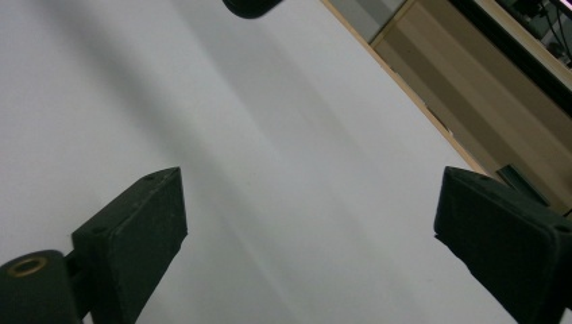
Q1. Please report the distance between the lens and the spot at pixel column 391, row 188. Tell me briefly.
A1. Close to 24.7 centimetres.

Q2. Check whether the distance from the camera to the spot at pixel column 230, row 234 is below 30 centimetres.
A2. yes

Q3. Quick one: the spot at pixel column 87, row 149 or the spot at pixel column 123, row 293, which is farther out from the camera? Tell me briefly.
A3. the spot at pixel column 87, row 149

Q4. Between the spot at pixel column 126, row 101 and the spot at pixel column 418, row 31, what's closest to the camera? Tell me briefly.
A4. The closer one is the spot at pixel column 126, row 101.

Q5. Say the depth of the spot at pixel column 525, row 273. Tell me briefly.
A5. The camera is 6.6 centimetres from the spot at pixel column 525, row 273.

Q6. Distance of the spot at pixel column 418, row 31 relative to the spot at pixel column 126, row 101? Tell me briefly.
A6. I get 140.3 centimetres.

